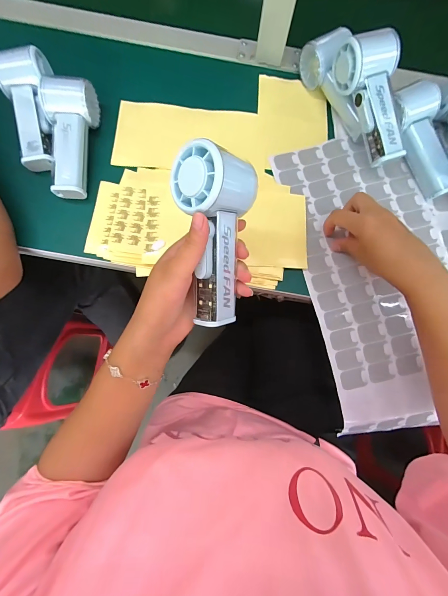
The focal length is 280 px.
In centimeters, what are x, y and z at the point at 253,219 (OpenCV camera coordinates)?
(4.0, -10.6, 37.6)

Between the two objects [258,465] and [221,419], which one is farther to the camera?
[221,419]

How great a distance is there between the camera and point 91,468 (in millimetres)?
287

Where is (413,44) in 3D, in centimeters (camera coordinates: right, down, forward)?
(74.5, -99.9, 109.9)

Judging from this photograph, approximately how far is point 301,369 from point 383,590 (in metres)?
0.335

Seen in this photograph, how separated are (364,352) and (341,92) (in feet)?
1.148

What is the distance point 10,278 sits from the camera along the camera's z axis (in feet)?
1.168

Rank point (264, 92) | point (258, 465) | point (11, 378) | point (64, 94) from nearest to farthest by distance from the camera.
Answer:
point (258, 465)
point (64, 94)
point (264, 92)
point (11, 378)

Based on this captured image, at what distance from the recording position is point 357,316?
0.363 m

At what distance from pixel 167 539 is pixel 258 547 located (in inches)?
2.51

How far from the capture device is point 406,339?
35.6 cm

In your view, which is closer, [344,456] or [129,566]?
[129,566]

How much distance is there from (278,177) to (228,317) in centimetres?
25.1

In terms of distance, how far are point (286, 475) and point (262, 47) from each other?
54.8cm

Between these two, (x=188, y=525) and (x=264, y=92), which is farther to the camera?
(x=264, y=92)

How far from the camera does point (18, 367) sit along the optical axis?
0.522m

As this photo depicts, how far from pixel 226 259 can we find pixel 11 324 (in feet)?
1.538

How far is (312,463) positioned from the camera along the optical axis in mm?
242

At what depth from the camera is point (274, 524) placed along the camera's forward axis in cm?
20.4

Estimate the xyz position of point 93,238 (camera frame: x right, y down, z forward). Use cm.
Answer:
(-17.5, -8.0, 37.4)

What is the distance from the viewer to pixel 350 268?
1.235 ft

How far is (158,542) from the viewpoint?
19.1cm

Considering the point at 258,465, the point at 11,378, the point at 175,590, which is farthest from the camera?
the point at 11,378
